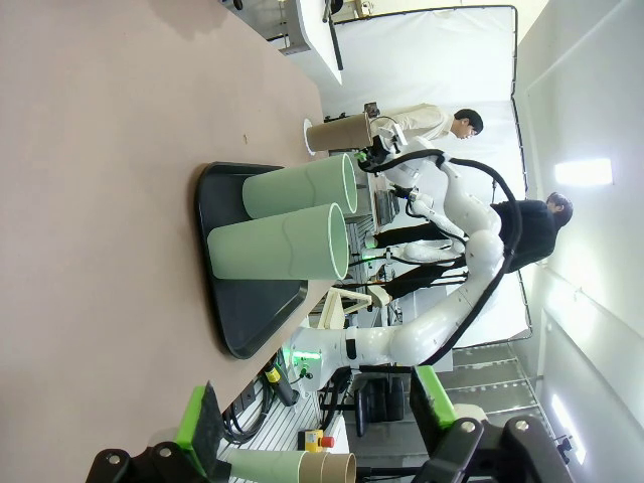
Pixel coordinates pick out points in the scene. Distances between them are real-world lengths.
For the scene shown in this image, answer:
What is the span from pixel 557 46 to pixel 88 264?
4.21m

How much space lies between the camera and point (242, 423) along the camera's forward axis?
68.6 centimetres

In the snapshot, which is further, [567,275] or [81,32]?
[567,275]

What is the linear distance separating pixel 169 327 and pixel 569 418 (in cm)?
411.1

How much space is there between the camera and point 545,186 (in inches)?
140.45

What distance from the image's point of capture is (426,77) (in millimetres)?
3384

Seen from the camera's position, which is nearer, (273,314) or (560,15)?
(273,314)

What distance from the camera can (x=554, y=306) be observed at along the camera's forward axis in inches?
133.94

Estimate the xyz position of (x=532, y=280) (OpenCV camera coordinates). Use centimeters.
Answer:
(267.4, 38.4, 396.7)

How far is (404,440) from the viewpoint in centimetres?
293.8

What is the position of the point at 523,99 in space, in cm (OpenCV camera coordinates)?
(256.8, -185.9, 375.7)

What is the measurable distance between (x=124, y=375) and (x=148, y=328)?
0.05 meters

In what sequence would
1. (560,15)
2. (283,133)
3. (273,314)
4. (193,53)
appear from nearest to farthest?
(193,53) → (273,314) → (283,133) → (560,15)

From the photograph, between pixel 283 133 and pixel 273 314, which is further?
pixel 283 133

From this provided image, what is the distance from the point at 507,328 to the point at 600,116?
83.78 inches

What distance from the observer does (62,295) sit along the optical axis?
0.22 meters

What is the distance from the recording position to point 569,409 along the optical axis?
9.472 ft

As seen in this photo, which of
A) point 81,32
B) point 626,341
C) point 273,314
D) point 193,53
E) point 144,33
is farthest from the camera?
point 626,341

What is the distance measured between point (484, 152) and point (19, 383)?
4.28 meters

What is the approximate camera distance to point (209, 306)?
42.1 cm

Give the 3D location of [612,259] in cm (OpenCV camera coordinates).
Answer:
(250.2, 8.4, 236.9)

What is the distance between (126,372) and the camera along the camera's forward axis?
27.1 cm

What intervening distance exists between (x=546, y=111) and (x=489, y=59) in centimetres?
89.4
